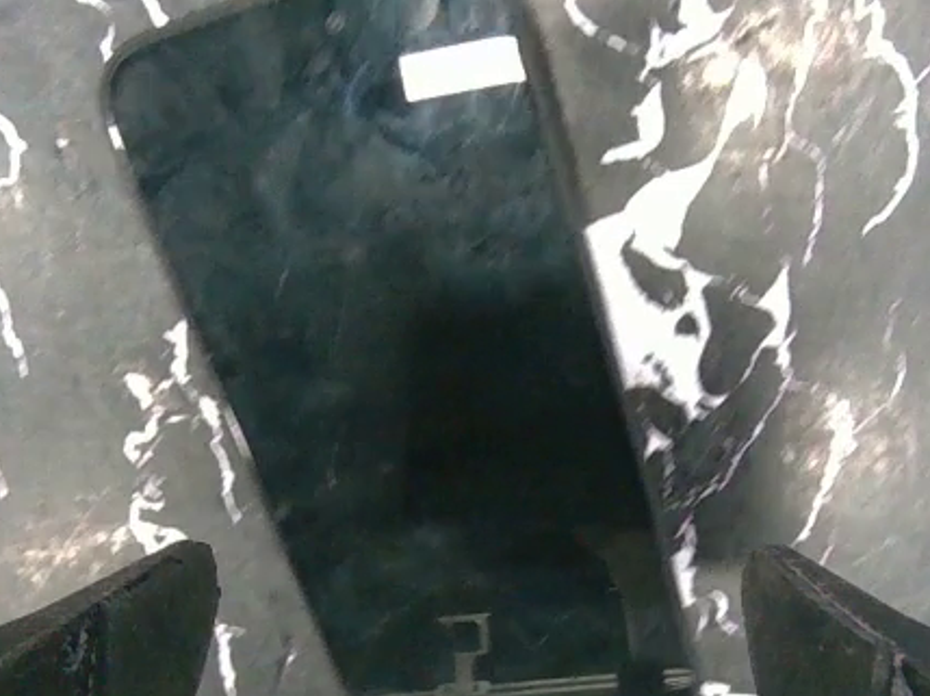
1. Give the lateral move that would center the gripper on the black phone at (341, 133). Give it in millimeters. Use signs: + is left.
+21
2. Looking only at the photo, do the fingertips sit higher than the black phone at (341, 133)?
no
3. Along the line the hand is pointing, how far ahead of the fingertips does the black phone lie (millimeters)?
56
